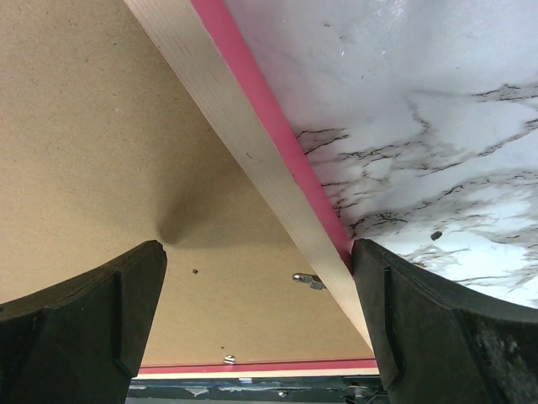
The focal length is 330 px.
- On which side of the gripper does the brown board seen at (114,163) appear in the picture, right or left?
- left
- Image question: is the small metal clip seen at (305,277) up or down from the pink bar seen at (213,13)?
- down
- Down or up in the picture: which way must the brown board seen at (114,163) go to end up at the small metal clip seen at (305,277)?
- down
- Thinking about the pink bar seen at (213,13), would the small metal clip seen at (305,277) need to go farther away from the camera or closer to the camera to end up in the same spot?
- closer
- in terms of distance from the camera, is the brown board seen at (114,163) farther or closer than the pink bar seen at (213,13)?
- farther
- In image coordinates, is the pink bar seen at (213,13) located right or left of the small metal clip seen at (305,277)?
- left
